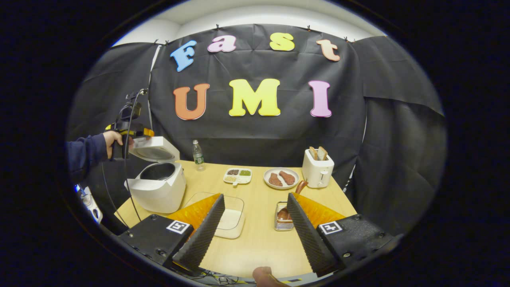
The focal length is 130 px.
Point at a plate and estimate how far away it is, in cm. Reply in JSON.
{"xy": [275, 170], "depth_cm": 78.1}
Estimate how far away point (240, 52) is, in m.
0.74
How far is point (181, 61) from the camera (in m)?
0.66
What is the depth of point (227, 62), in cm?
76.5
